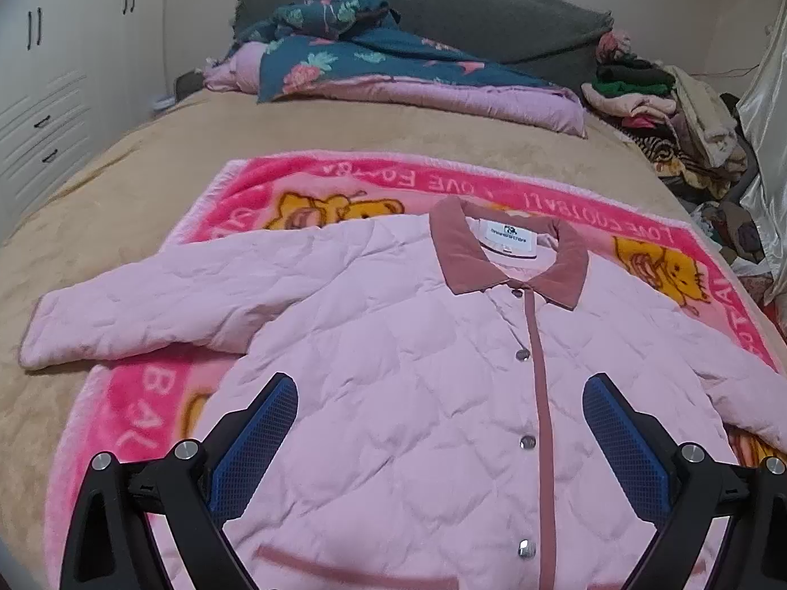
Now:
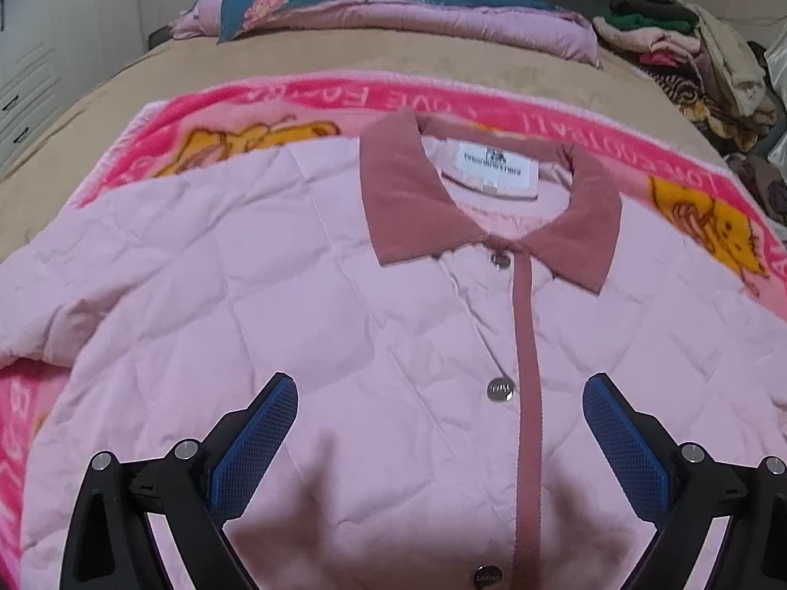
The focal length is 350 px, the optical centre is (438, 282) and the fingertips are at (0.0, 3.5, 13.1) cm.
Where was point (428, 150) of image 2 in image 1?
[470, 227]
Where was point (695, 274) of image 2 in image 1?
[637, 299]
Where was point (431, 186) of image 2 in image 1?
[475, 251]
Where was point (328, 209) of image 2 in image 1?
[417, 262]
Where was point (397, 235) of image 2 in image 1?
[460, 278]
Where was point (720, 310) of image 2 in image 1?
[655, 321]
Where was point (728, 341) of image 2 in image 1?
[660, 338]
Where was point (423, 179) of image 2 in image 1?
[471, 246]
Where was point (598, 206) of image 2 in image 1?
[573, 260]
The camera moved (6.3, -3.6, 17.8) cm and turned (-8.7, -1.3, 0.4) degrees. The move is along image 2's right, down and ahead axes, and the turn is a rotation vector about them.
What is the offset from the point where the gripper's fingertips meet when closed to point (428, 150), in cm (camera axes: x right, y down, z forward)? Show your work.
Same point in image 1: (470, 227)
Lens distortion: small
Without the rotation = (470, 227) rotated by (8.7, 1.3, -0.4) degrees = (479, 170)
Shift in x = 479 - 428 = 51 px
Pixels from centre = 479 - 438 = 41 px
Depth = (focal length * move right - pixels from centre * move ahead) / shift = (350 * 6.3 - 41 * 17.8) / 51 = (2205 - 729.8) / 51 = 1475.2 / 51 = 28.9 cm
Right of the camera ~ -0.8 cm
Down from the camera ~ -11.4 cm
From the fingertips = (right, down, depth) - fingertips = (-0.8, -11.4, 28.9) - (0.0, 3.5, 13.1) = (-0.8, -14.9, 15.8) cm
Between the fingers? no
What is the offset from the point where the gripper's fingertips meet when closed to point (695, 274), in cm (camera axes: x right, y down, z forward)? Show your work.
Same point in image 1: (637, 299)
Lens distortion: too large to triangulate
Depth ~ 25.2 cm
Right of the camera ~ 23.1 cm
Down from the camera ~ -0.7 cm
From the fingertips = (right, down, depth) - fingertips = (23.1, -0.7, 25.2) - (0.0, 3.5, 13.1) = (23.1, -4.2, 12.1) cm
Between the fingers? no
